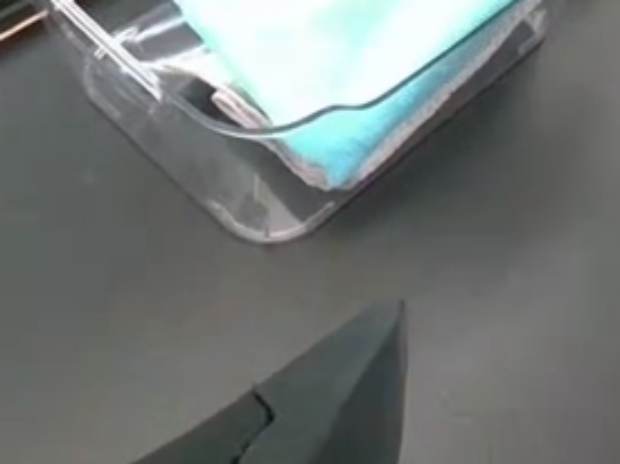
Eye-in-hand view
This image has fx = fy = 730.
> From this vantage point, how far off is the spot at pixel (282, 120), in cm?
33.0 centimeters
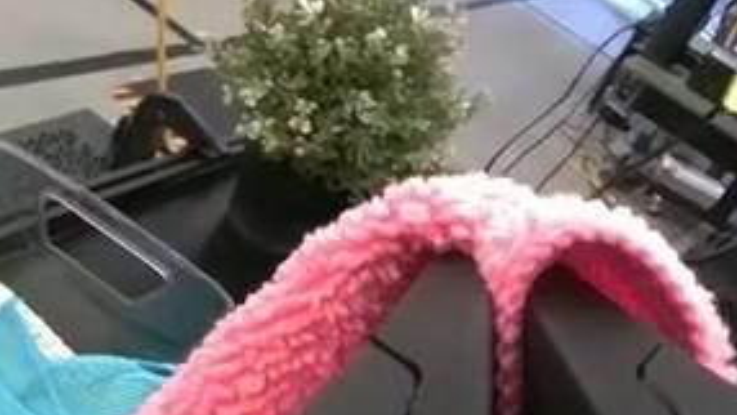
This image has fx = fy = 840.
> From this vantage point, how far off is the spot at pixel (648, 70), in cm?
109.3 centimeters
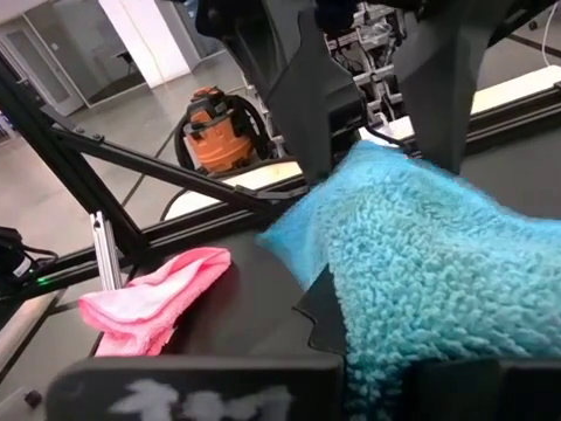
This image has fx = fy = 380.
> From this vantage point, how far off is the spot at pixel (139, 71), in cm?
553.6 centimeters
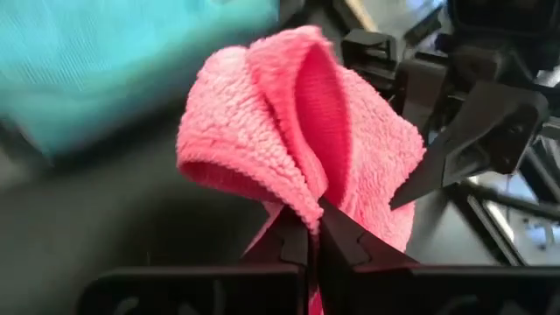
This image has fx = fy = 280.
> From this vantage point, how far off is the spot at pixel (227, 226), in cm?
22.4 centimeters
